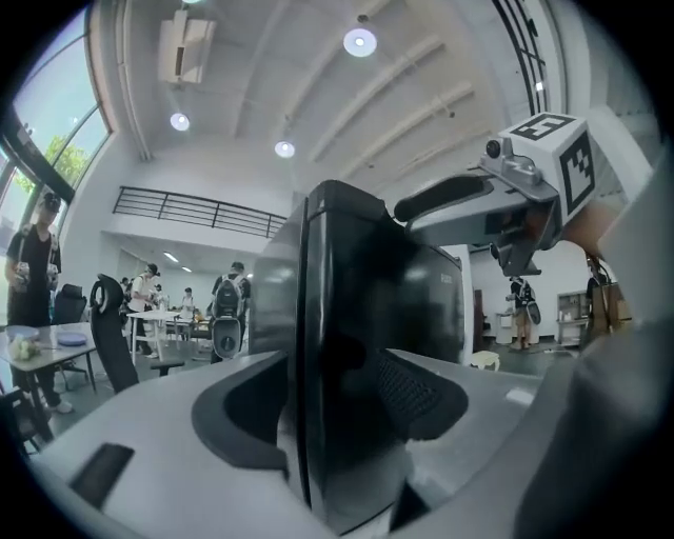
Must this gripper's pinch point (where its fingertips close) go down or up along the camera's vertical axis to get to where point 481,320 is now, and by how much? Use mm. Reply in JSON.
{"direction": "down", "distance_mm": 950}

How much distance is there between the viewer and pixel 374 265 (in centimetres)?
11.5

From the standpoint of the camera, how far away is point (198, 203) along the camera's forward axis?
10.191 feet

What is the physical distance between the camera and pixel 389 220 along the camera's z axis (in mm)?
128

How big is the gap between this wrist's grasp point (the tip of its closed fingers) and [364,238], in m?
0.078

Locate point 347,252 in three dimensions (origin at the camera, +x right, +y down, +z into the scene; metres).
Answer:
(0.007, -0.013, 0.106)

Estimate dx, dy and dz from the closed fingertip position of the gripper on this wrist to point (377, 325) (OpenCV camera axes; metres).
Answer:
(0.021, -0.014, 0.000)

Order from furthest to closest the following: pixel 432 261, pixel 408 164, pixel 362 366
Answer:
pixel 408 164 → pixel 432 261 → pixel 362 366

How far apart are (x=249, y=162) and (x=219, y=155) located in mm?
889

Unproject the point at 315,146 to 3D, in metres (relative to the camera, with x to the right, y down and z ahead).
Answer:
(-0.676, -3.910, 4.245)

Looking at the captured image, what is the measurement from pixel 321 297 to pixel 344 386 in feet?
0.200

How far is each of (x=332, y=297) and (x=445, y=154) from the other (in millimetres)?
6458

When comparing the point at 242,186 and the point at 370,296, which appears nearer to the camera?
the point at 370,296

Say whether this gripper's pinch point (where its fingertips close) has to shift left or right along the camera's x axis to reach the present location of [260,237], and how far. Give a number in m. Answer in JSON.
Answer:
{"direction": "left", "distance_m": 2.088}

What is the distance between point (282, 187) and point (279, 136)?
1576mm

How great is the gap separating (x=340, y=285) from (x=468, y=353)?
2410mm

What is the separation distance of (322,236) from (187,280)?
18.169ft

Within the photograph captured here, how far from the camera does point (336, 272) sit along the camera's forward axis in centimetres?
10.1

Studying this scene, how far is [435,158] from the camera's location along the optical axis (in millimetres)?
4142

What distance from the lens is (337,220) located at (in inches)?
4.16

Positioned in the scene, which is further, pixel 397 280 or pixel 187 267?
pixel 187 267

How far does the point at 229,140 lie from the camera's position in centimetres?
336.0

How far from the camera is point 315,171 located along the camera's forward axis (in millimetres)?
5093

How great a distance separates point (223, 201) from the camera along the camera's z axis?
3503mm

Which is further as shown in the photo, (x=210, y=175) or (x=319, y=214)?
(x=210, y=175)

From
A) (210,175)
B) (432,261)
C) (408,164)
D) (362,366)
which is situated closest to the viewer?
(362,366)

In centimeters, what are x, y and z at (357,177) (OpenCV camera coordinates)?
(76.2, -347.6, 538.3)
